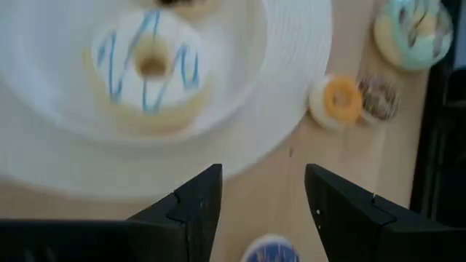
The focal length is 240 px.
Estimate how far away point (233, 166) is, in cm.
19.6
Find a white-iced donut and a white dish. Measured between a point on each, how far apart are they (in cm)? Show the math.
White-iced donut: at (151, 62), depth ≈ 16.0 cm
White dish: at (60, 164), depth ≈ 15.5 cm
Offset across the image ≈ 9.0 cm
Depth offset = 16.0 - 15.5 = 0.5 cm
Total distance = √(offset across the image² + depth offset²) = √(9.0² + 0.5²) = 9.0 cm
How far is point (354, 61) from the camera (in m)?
0.245
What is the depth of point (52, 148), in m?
0.152
